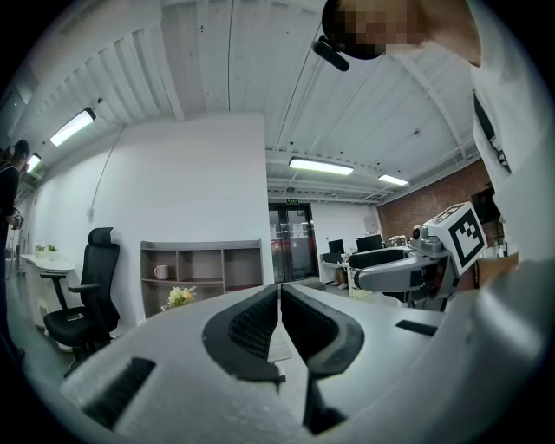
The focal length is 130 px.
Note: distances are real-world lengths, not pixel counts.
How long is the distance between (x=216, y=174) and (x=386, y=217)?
17.991 feet

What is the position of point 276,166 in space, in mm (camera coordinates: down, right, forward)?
(-1087, -45, 2465)

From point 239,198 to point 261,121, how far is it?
1036 mm

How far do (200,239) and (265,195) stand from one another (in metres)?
0.623

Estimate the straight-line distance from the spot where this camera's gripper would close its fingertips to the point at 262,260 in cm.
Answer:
76.2

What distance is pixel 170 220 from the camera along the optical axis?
860 millimetres

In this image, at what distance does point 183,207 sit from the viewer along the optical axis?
2.982ft

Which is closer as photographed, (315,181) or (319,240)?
(315,181)

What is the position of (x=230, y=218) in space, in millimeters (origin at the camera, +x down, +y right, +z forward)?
(-16, -371, 972)

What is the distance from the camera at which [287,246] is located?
12.321 feet

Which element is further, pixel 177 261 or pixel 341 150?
pixel 341 150

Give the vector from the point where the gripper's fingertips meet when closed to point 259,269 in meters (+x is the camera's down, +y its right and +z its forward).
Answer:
(0.303, -0.146, 0.817)

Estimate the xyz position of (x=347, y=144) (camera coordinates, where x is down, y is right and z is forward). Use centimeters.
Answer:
(-137.4, 123.0, 198.9)

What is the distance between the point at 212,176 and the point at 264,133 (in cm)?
76.0

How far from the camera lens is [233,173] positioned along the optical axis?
1.073 metres

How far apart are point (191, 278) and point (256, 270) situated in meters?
0.478

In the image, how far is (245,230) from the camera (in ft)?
3.210

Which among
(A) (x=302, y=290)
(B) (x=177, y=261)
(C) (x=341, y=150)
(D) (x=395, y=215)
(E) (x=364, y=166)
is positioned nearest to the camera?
(A) (x=302, y=290)

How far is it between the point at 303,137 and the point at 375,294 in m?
3.339

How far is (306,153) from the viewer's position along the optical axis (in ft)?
7.399

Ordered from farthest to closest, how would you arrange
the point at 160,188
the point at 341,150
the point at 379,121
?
the point at 341,150 > the point at 379,121 > the point at 160,188

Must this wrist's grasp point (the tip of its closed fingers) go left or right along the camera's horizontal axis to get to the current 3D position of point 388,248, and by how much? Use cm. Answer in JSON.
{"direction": "right", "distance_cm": 18.8}

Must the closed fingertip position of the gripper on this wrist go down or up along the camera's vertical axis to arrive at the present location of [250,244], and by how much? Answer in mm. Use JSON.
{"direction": "down", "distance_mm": 116}

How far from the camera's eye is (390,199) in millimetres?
3865

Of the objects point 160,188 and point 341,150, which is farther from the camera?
point 341,150

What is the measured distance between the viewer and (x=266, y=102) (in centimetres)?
126.8

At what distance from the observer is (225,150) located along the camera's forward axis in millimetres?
1116
